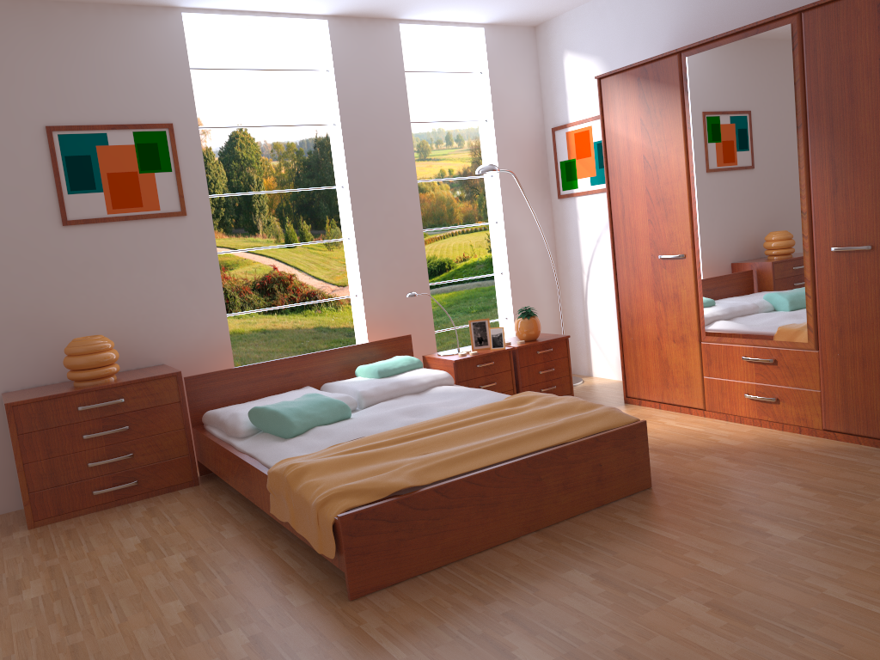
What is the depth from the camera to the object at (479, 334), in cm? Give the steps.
Edges: (478, 319), (478, 349)
Physical size parallel to the image plane ≈ 18.8 cm
Size in pixels = 349 - 319 = 30 px
Focal length ≈ 760 px
Distance = focal length × physical size / size in pixels = 760 × 18.8 / 30 = 476.3 cm
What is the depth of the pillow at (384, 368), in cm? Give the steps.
Edges: (355, 376), (419, 359)
Physical size parallel to the image plane ≈ 39.4 cm
Size in pixels = √((419 - 355)² + (376 - 359)²) = 66 px
Distance = focal length × physical size / size in pixels = 760 × 39.4 / 66 = 453.7 cm
